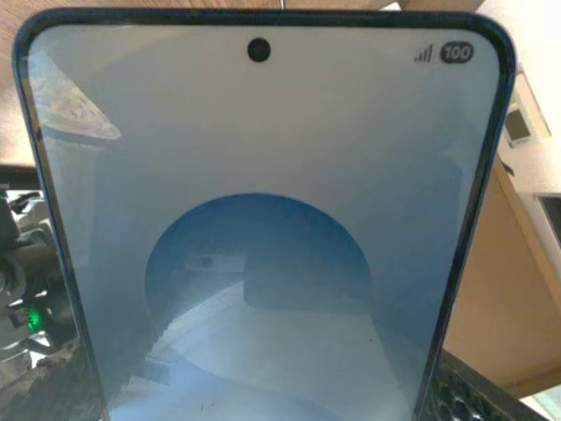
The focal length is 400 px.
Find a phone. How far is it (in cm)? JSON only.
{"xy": [264, 140], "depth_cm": 6.8}
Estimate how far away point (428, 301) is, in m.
0.080
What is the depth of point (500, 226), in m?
0.890
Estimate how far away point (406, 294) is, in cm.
7.9
